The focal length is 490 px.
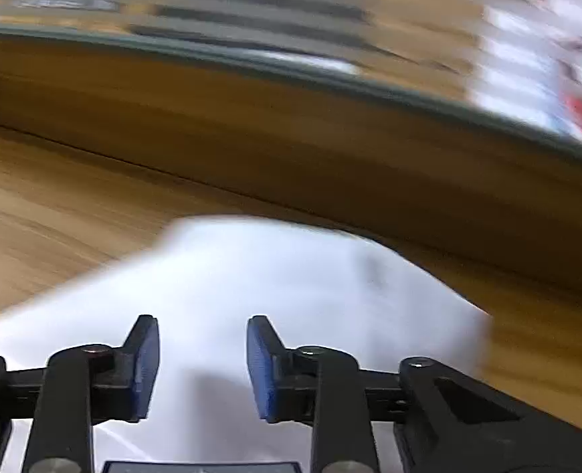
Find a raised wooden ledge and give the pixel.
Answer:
(283, 134)

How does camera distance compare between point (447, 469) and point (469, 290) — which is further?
point (469, 290)

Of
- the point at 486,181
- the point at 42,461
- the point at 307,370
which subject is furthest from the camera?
the point at 486,181

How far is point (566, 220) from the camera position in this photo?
0.318 metres

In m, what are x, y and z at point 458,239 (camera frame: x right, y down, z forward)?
(0.129, 0.003, 0.367)

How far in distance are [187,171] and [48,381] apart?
367mm

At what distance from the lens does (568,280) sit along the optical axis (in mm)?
361

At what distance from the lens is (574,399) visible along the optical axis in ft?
1.043

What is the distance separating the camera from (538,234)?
337mm

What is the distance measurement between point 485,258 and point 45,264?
1.166ft

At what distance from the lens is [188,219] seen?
41.3 centimetres

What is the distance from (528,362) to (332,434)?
33.0cm

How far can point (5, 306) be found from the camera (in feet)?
1.147

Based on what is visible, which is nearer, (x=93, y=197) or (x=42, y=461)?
(x=42, y=461)

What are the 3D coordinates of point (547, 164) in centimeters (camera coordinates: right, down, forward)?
(16.9, -4.4, 29.2)

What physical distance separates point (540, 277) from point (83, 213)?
394mm

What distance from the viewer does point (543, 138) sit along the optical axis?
28.3 centimetres

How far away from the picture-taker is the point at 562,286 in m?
0.369
